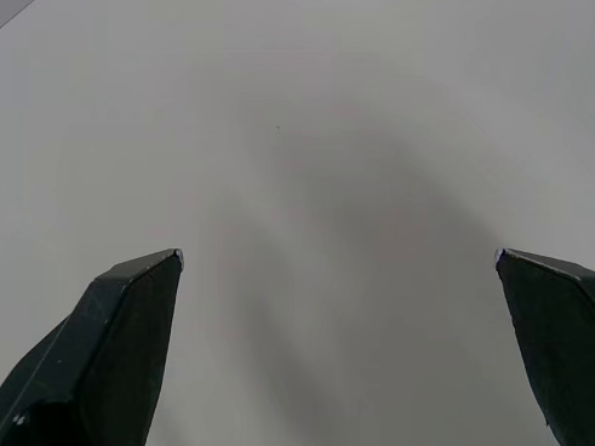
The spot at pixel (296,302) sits 157 mm from the camera.
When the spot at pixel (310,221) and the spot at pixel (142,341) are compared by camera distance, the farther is the spot at pixel (310,221).
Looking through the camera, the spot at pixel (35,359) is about 62 mm away.
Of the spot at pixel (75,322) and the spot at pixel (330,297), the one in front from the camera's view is the spot at pixel (75,322).
